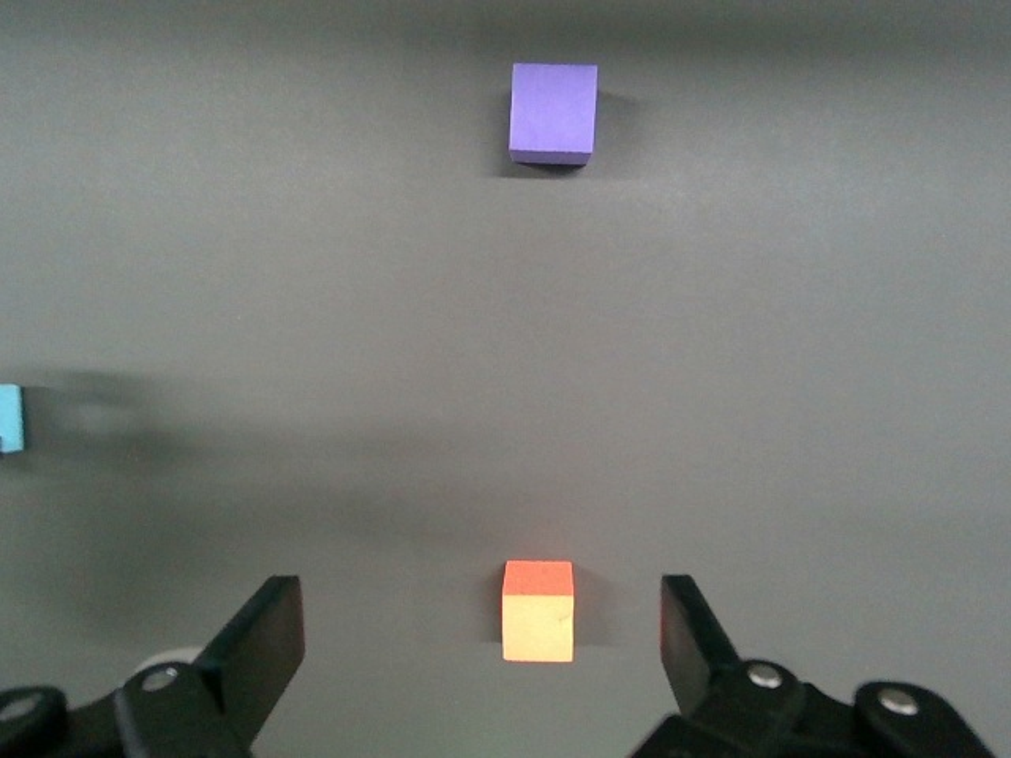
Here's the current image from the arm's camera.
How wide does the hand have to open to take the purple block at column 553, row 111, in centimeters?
6.2
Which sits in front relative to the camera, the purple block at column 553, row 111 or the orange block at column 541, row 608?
purple block
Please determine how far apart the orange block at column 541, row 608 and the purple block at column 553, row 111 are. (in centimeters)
39.0
